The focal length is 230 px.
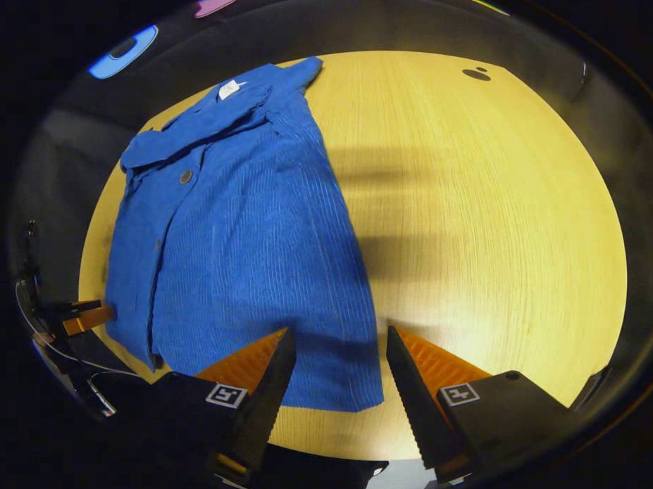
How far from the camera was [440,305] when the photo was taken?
0.146 m

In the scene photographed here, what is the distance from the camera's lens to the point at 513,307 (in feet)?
0.414

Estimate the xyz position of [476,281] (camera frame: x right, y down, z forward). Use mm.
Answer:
(114, 32, 143)

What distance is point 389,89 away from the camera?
0.771ft

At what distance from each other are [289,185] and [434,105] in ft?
0.716

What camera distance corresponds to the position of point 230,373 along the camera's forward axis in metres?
0.086

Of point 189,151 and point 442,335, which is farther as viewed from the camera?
point 189,151

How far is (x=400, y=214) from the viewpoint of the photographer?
6.91 inches

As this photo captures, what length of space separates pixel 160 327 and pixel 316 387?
17.1 centimetres

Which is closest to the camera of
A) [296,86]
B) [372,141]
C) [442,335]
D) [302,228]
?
[442,335]

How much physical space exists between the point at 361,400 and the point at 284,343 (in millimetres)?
80

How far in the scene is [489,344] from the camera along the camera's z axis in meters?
0.123

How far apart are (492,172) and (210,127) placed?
1.208 feet

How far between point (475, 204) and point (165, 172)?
0.411m

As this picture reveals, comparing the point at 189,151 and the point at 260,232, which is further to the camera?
the point at 189,151

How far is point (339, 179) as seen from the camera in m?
0.201

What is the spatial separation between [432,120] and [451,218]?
0.467 feet

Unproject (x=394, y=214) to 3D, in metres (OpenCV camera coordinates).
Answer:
(0.055, -0.027, 0.176)

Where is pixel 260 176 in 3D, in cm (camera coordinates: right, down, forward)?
(-6.6, -7.8, 21.1)

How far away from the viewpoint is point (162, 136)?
33.2cm

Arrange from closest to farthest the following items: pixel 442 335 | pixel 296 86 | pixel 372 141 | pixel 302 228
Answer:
pixel 442 335 < pixel 302 228 < pixel 372 141 < pixel 296 86

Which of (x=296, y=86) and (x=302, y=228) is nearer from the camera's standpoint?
(x=302, y=228)

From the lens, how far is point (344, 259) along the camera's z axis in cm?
16.7
